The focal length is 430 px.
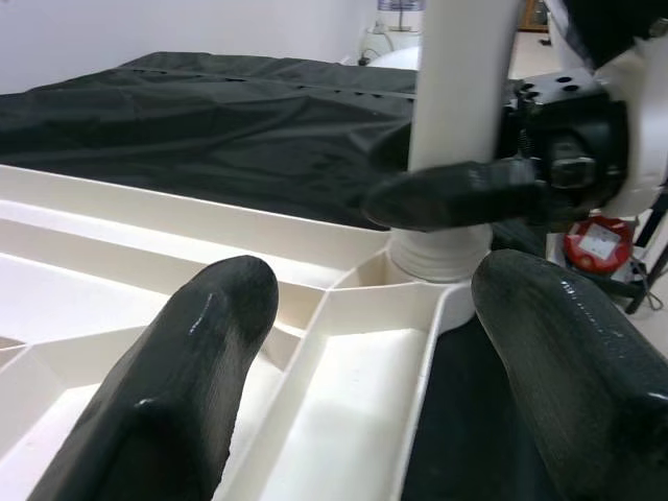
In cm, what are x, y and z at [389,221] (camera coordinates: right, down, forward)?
(2.4, -1.3, 19.1)

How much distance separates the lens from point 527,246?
0.803 ft

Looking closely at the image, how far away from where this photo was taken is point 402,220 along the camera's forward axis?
0.605 feet

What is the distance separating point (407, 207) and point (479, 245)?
0.040m

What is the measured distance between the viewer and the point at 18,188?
0.277 metres

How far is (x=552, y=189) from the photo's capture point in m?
0.161

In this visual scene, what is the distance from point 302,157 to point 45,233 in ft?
0.570

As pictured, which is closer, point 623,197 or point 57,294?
point 623,197

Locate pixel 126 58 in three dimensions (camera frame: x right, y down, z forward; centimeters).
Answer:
(-27.3, -24.9, 54.6)

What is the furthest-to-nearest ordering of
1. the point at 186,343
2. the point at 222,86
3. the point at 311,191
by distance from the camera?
the point at 222,86
the point at 311,191
the point at 186,343

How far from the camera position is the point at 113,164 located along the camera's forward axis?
1.039ft

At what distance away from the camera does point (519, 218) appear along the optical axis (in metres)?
0.169

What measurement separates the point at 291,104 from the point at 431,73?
0.248 metres

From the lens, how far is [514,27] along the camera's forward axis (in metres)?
0.158

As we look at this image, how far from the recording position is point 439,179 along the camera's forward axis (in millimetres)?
165

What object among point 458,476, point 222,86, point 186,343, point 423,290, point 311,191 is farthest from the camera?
point 222,86

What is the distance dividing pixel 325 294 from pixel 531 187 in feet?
0.306

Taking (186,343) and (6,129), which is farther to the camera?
(6,129)

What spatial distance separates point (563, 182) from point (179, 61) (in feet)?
1.745

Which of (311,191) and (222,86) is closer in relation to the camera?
(311,191)

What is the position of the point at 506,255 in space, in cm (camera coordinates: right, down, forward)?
(3.7, 0.1, 9.2)

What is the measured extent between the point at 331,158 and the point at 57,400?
22.8 centimetres

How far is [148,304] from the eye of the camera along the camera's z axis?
21.8 cm
